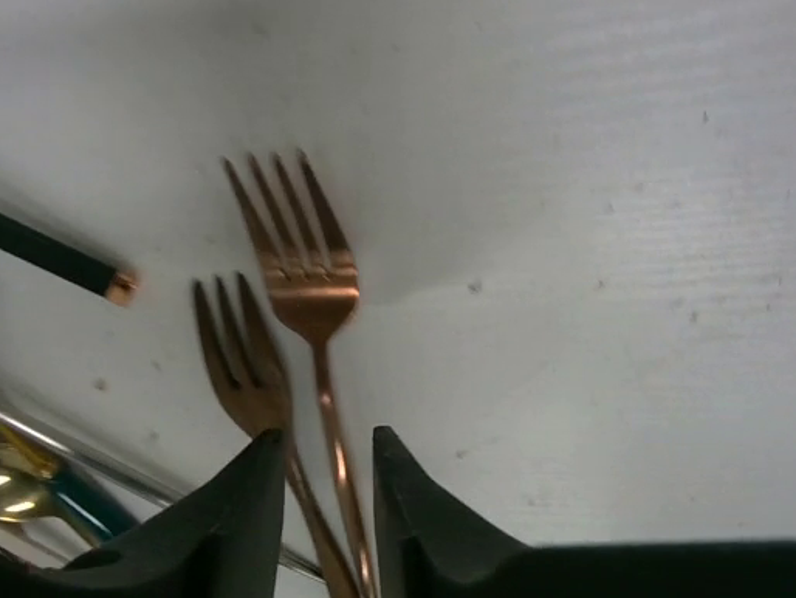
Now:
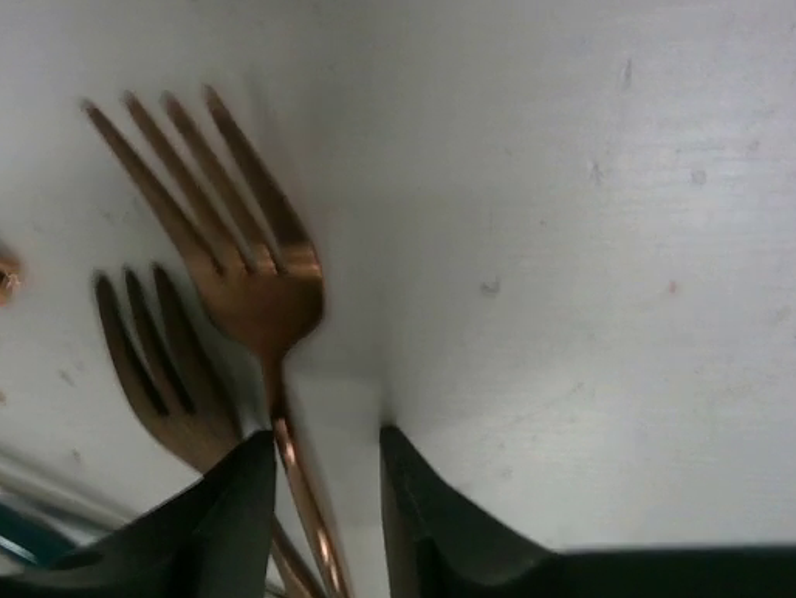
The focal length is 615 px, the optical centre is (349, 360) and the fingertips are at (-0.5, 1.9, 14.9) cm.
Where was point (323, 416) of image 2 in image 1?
[354, 391]
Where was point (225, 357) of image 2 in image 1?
[284, 342]
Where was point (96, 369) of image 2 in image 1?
[184, 357]
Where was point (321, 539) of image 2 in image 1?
[350, 510]
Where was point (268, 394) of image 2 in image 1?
[315, 371]
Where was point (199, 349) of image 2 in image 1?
[266, 336]
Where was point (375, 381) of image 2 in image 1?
[394, 361]
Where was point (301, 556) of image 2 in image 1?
[331, 529]
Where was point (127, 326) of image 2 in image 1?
[215, 320]
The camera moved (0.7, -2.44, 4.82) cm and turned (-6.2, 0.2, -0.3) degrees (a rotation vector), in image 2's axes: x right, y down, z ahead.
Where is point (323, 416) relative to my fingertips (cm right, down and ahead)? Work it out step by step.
In image 1: (354, 391)
Lens distortion: small
Without the rotation = (354, 391) rotated by (6.2, -0.2, 0.3) degrees = (352, 324)
Parallax in y = 324 - 416 = -92 px
Pixels from centre = 324 - 360 = -36 px
Depth = (focal length * move down - pixels from centre * move ahead) / parallax = (615 * (-2.44) - (-36) * 4.82) / (-92) = (-1500.6 - (-173.52)) / (-92) = -1327.08 / (-92) = 14.4 cm
Right of the camera = (x - centre x) * depth / focal length = (323 - 349) * 14.4 / 615 = -0.6 cm
Down from the camera = (y - centre y) * depth / focal length = (416 - 360) * 14.4 / 615 = 1.3 cm
Offset = (right, down, depth) - fingertips = (-0.6, 1.3, 14.4) - (-0.5, 1.9, 14.9) = (-0.1, -0.6, -0.5) cm
If I closed now, would that point be between the fingertips? yes
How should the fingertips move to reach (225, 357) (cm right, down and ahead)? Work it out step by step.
In image 1: (284, 342)
Lens distortion: small
Without the rotation = (284, 342) rotated by (6.2, -0.2, 0.3) degrees = (281, 275)
Parallax in y = 275 - 357 = -82 px
Pixels from centre = 275 - 360 = -85 px
Depth = (focal length * move down - pixels from centre * move ahead) / parallax = (615 * (-2.44) - (-85) * 4.82) / (-82) = (-1500.6 - (-409.7)) / (-82) = -1090.9 / (-82) = 13.3 cm
Right of the camera = (x - centre x) * depth / focal length = (225 - 349) * 13.3 / 615 = -2.7 cm
Down from the camera = (y - centre y) * depth / focal length = (357 - 360) * 13.3 / 615 = -0.1 cm
Offset = (right, down, depth) - fingertips = (-2.7, -0.1, 13.3) - (-0.5, 1.9, 14.9) = (-2.2, -2.0, -1.6) cm
If I closed now, would that point be between the fingertips? no
